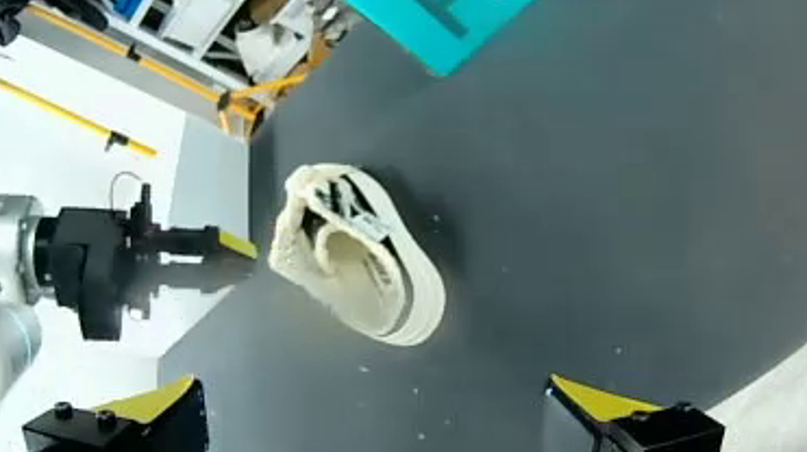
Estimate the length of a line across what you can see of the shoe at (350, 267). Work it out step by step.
Physical size ≈ 11.1 cm
Opposite edges: (325, 303), (394, 208)
Size in pixels = √((394 − 325)² + (303 − 208)²) = 117 px
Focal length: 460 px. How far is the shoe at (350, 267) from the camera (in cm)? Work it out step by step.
Depth = focal length × physical size ÷ size in pixels = 460 × 11.1 ÷ 117 = 43.6 cm
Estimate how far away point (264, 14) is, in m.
2.358
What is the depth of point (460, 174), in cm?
43.2
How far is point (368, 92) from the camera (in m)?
0.598
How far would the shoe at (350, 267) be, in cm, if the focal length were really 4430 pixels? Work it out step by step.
Depth = focal length × physical size ÷ size in pixels = 4430 × 11.1 ÷ 117 = 420.3 cm
